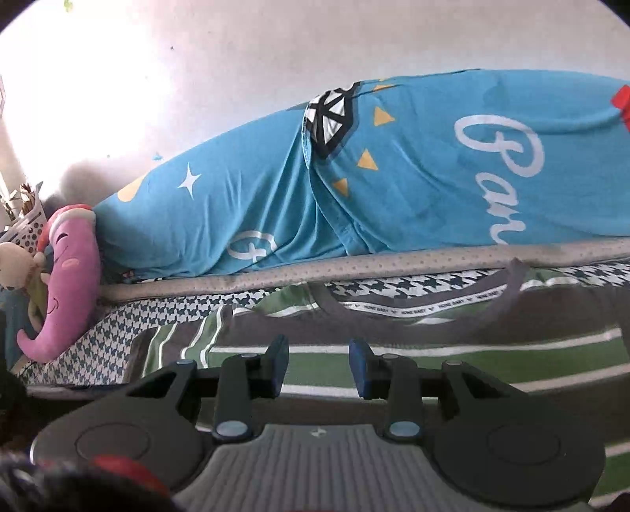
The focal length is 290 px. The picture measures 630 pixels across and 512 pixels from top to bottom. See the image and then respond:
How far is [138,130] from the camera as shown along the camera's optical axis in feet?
1.38

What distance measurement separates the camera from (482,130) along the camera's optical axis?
0.20m

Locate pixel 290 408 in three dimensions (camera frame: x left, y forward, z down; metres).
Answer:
(0.019, 0.193, 0.096)

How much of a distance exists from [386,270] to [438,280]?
48 mm

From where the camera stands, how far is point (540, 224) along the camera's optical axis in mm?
211

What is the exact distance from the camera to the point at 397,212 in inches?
10.40

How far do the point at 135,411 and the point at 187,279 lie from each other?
37.2cm

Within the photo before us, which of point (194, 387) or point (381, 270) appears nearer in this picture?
point (194, 387)

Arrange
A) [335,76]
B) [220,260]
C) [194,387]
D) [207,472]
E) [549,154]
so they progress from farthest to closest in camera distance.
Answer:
[220,260]
[335,76]
[549,154]
[194,387]
[207,472]

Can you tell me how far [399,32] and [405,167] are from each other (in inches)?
6.97

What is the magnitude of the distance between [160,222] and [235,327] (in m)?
0.24

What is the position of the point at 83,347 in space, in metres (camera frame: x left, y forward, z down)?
(0.380, 0.352, 0.122)

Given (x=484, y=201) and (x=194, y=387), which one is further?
(x=484, y=201)

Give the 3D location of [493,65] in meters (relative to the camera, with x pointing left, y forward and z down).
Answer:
(-0.198, 0.226, -0.233)

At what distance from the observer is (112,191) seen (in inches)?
21.19

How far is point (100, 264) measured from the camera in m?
0.44

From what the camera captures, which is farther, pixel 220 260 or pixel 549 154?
pixel 220 260

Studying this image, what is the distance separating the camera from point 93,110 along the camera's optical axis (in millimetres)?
414

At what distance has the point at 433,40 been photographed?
9.18 inches

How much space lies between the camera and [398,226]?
269 millimetres

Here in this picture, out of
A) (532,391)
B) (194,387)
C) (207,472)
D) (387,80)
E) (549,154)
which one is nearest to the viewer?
(207,472)

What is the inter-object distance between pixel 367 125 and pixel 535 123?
0.16m

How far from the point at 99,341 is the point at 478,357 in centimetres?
49.4
